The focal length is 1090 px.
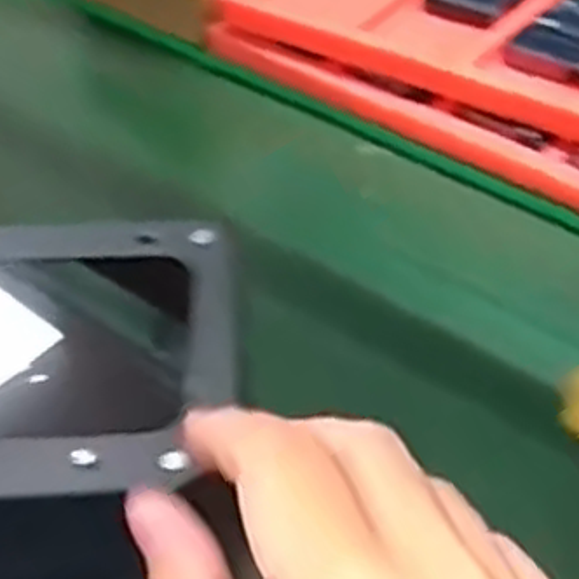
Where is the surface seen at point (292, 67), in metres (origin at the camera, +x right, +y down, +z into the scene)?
(0.003, -0.185, 0.915)

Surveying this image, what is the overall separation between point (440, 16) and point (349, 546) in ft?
2.593

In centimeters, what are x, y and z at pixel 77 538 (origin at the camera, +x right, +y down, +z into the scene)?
(-5.5, 6.5, 28.8)

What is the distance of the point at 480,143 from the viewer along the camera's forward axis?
0.846m

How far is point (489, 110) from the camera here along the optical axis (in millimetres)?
847

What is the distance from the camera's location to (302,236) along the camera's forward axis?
916 millimetres

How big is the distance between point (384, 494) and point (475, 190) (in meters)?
0.634

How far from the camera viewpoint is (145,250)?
0.352m

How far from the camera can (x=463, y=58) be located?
876 mm

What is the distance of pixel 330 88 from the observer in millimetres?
907

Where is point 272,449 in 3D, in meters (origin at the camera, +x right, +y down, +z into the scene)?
(-0.003, 0.035, 0.242)

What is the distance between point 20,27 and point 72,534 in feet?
2.836

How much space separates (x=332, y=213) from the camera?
2.966ft

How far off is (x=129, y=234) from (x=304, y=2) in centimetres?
67.6

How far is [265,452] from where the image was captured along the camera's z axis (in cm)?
24.2

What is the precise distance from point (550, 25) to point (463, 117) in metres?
0.126

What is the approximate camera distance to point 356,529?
21.5cm
